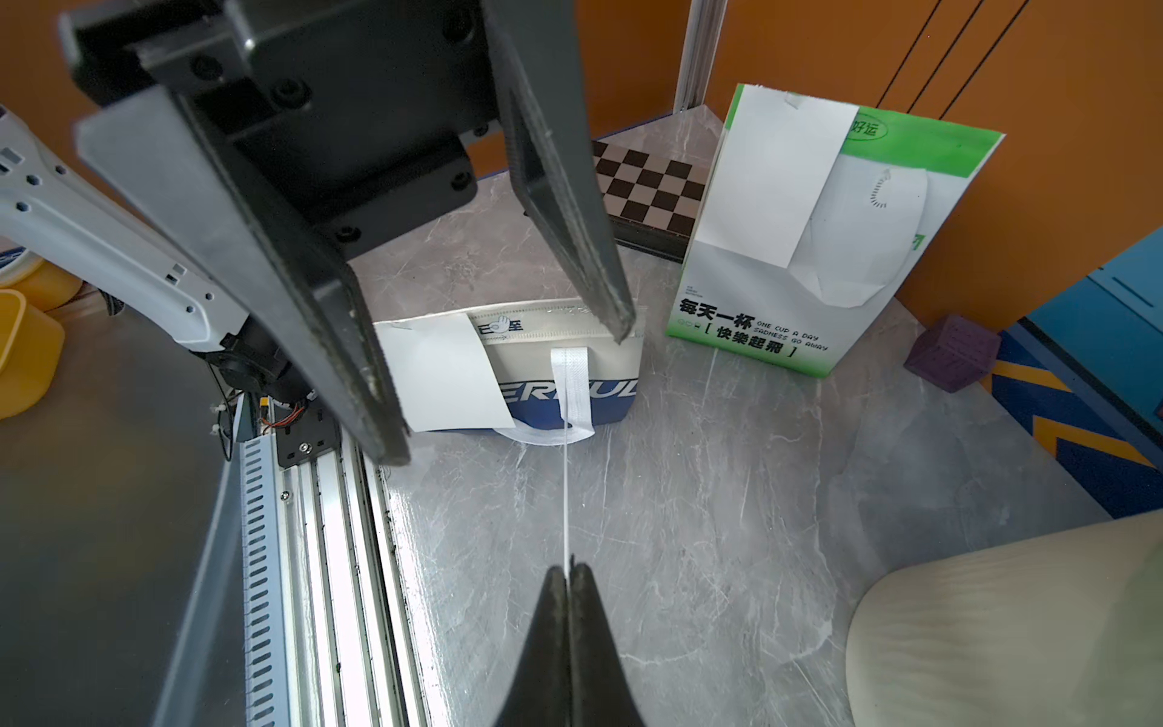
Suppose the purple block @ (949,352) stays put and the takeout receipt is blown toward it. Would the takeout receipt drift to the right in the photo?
Yes
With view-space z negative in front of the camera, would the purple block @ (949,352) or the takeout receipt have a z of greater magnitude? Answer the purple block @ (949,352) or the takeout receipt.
The purple block
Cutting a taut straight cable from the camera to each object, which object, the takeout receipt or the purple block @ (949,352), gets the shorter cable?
The takeout receipt
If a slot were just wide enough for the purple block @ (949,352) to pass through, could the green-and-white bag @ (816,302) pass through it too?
No
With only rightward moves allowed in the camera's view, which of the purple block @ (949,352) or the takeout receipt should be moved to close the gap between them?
The takeout receipt
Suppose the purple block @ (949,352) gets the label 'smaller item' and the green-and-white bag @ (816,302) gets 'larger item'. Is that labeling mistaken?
No
